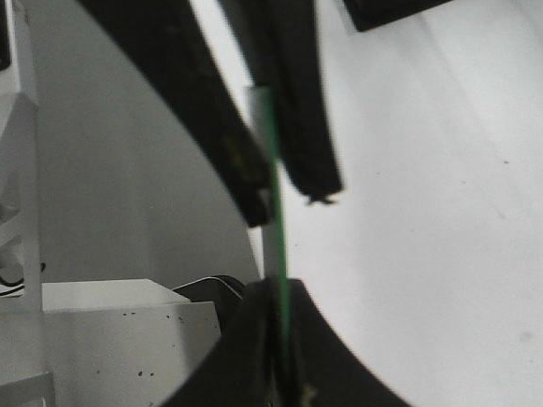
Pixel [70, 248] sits 46.3 inches from the camera.
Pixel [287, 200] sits 10.4 inches from the camera.
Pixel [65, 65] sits 55.2 inches from the camera.
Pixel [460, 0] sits 11.5 inches from the camera.
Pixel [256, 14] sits 3.1 inches from the camera.
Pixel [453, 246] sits 9.4 inches from the camera.
